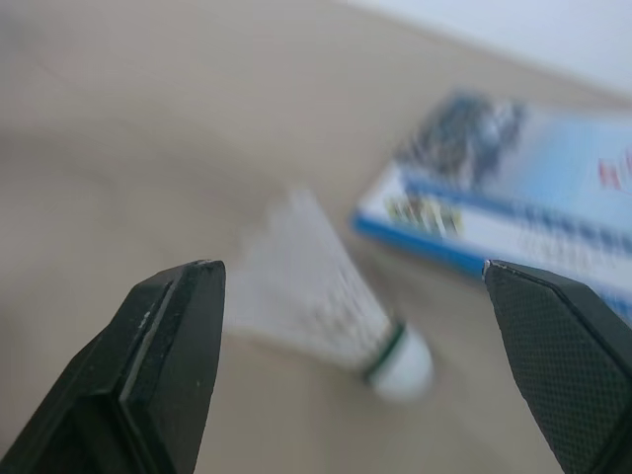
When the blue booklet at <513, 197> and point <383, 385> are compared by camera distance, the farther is the blue booklet at <513, 197>.
